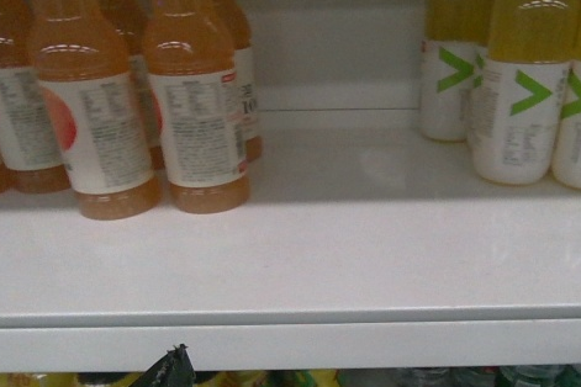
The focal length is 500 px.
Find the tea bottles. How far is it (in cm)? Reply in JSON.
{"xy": [127, 86], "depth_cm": 34.7}
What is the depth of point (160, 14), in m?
0.33
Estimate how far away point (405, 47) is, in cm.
51.5
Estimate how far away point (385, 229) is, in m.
0.36
